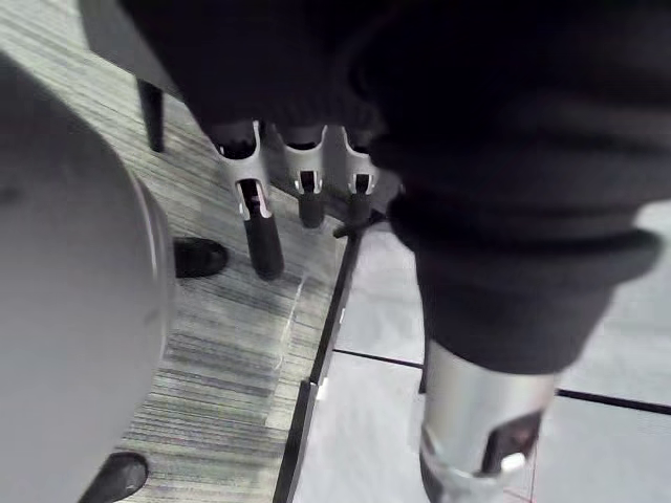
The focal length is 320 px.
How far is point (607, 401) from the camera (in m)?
0.268
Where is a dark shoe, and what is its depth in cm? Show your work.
Position in the image: (201, 257)
Edge pixels: (200, 238), (202, 276)
Size in the image = √((202 − 200)² + (276 − 238)²) = 38 px
Physical size ≈ 6.8 cm
Depth = focal length × physical size / size in the image = 320 × 6.8 / 38 = 57.3 cm
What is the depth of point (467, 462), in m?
0.089
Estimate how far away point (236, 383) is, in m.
0.587
